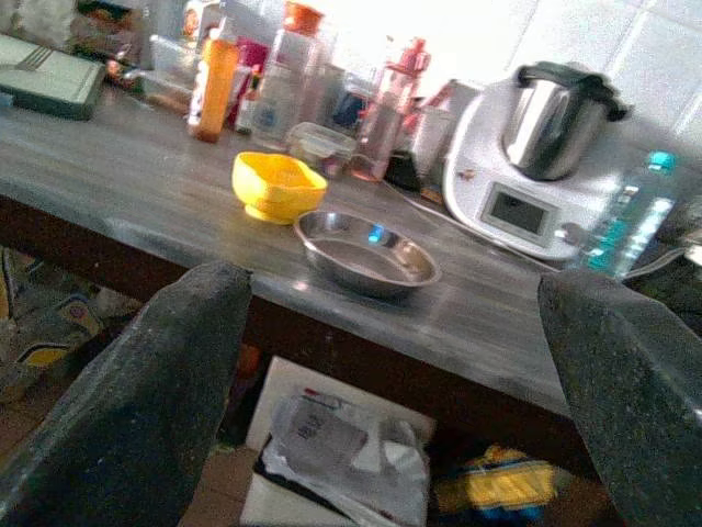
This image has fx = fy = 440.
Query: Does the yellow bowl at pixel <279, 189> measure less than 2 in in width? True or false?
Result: False.
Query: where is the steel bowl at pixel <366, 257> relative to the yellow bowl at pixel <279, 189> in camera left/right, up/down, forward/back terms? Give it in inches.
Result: 3.5 in right, 2.7 in down, 1.3 in forward.
